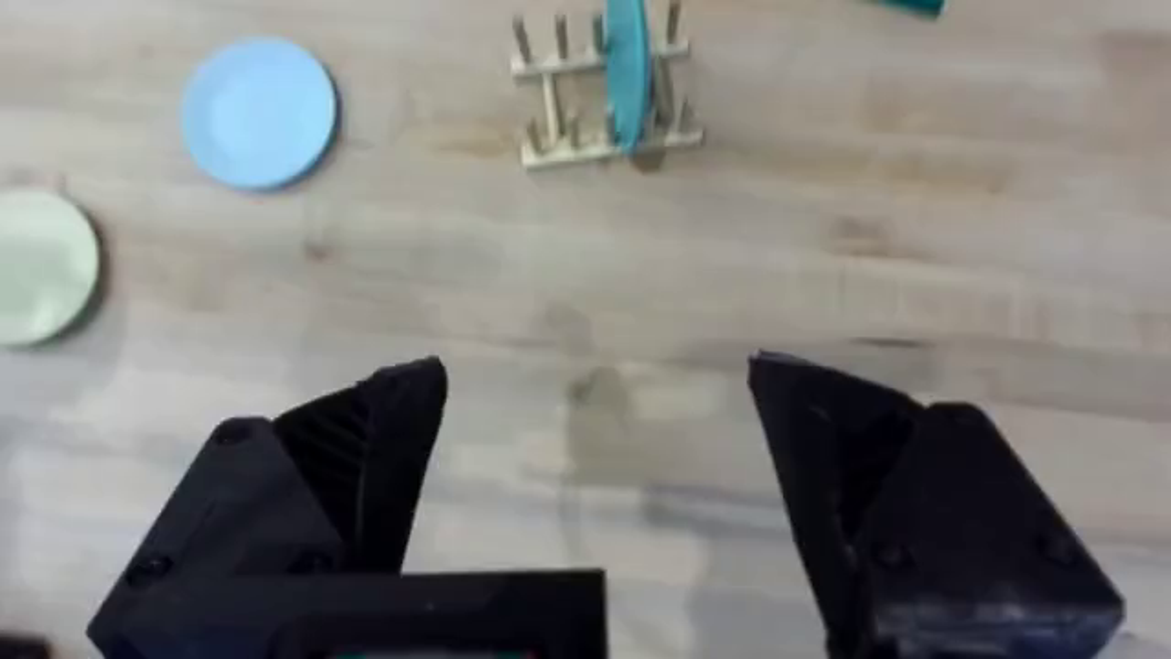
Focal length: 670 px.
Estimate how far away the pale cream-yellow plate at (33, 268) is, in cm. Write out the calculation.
Physical size ≈ 11.2 cm
Opposite edges: (53, 191), (53, 341)
Apparent size = 341 - 191 = 150 px
Depth = focal length × physical size / apparent size = 670 × 11.2 / 150 = 50.0 cm
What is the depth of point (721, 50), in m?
0.48
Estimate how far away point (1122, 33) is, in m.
0.47
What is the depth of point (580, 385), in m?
0.47
